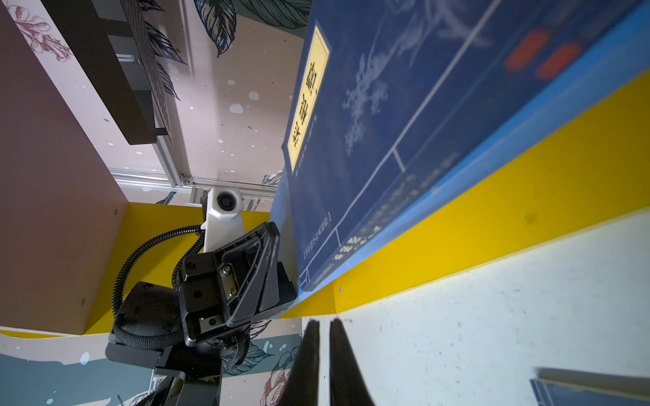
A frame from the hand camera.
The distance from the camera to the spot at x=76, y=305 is 0.297 m.
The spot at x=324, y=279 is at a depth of 0.146 m.
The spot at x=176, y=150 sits 0.651 m from the camera.
